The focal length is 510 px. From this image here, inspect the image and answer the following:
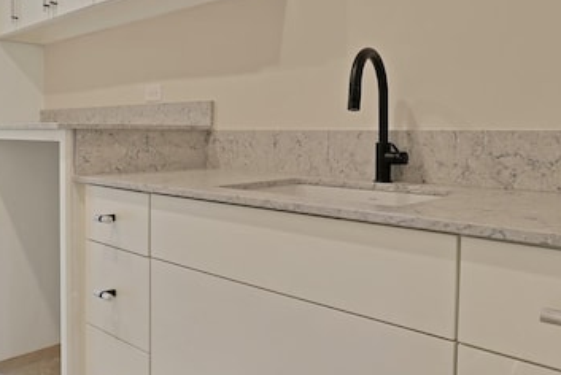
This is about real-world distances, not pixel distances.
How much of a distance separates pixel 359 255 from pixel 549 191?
2.10ft

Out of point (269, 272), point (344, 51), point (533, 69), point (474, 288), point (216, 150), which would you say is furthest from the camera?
point (216, 150)

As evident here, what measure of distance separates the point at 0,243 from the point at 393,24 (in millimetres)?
1751

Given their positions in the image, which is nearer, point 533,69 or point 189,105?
point 533,69

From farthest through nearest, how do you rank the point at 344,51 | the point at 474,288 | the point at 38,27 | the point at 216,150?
1. the point at 38,27
2. the point at 216,150
3. the point at 344,51
4. the point at 474,288

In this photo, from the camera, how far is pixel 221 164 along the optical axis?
2018 millimetres

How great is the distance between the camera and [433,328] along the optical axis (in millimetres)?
940

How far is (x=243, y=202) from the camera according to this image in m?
1.16

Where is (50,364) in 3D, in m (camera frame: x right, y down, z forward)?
(-0.97, 0.75, 2.12)

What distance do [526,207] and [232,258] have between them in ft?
2.02

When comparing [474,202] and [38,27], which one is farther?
[38,27]

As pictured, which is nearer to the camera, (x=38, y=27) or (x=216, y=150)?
(x=216, y=150)

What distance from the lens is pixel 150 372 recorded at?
4.70ft

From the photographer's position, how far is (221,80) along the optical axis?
2024mm

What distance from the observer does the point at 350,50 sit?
1.68 metres

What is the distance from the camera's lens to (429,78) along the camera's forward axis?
155 centimetres

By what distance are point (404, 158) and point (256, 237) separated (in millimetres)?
602

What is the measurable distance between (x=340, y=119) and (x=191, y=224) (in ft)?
2.26

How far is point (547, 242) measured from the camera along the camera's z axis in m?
0.82

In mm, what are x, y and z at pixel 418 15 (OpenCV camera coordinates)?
(400, -510, 1541)

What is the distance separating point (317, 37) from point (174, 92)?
0.75 metres

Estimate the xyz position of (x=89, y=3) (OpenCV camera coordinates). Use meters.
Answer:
(-0.81, -0.79, 2.04)

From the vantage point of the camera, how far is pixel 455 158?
1515 millimetres
